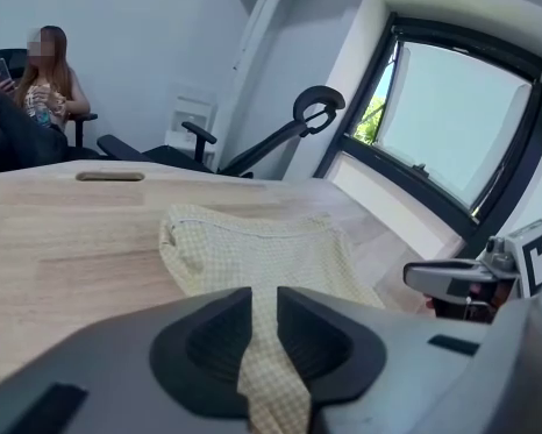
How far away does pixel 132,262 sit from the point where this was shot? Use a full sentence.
The camera sees pixel 132,262 at a depth of 5.8 inches.
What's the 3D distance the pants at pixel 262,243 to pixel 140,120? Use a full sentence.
The straight-line distance between the pants at pixel 262,243 and pixel 140,120 is 63.6 inches.
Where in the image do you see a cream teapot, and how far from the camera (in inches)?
I can't find the cream teapot in this picture.
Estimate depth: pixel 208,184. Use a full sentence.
The distance between the camera and pixel 208,184 comes out to 12.6 inches.
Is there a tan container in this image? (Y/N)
N
